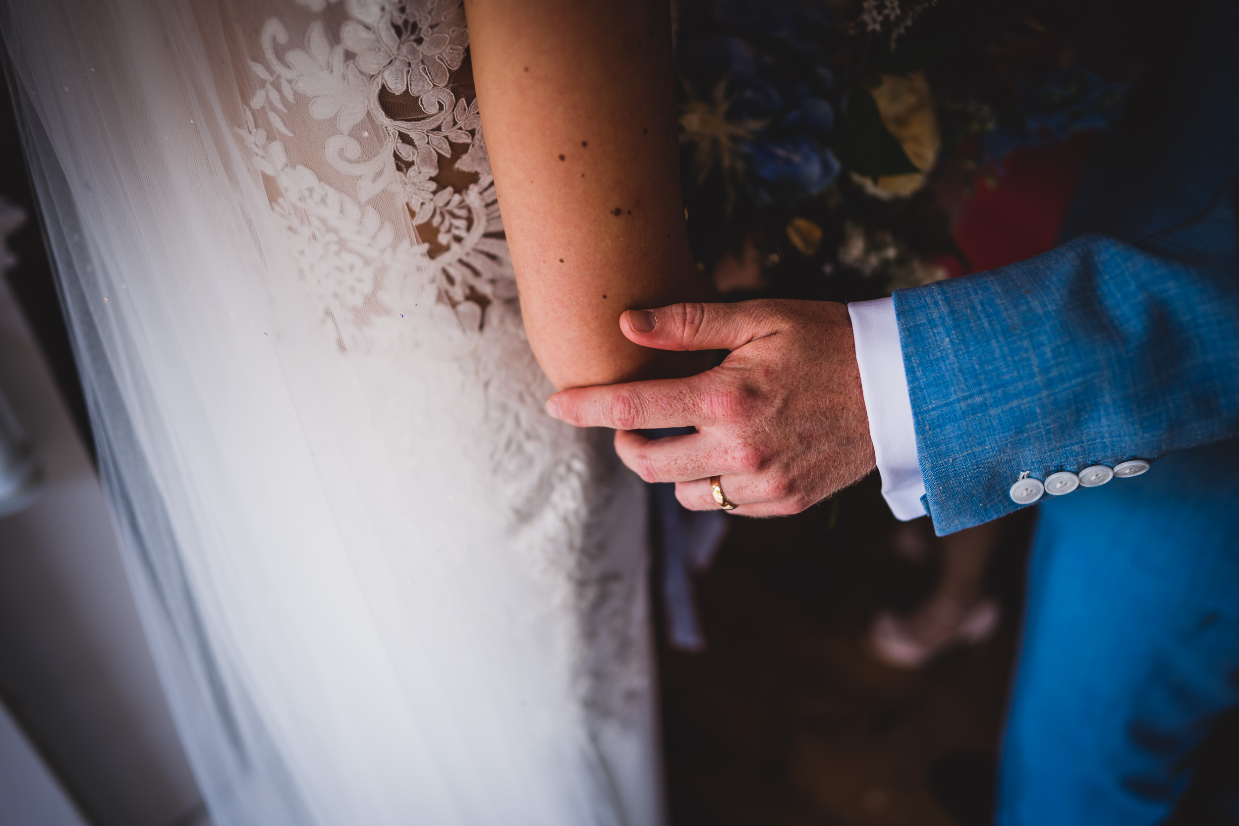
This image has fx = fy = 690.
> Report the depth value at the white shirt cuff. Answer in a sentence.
The depth is 36.7 cm.
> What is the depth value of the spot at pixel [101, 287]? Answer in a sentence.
The camera is 37.8 cm from the spot at pixel [101, 287].
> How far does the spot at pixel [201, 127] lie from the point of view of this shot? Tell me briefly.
Roughly 33.5 cm.
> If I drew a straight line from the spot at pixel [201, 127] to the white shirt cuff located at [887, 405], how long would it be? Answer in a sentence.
That's roughly 37.1 cm.
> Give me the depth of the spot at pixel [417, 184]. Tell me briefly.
35.0 cm or so.
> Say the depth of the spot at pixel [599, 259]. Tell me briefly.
Depth: 33.6 cm.
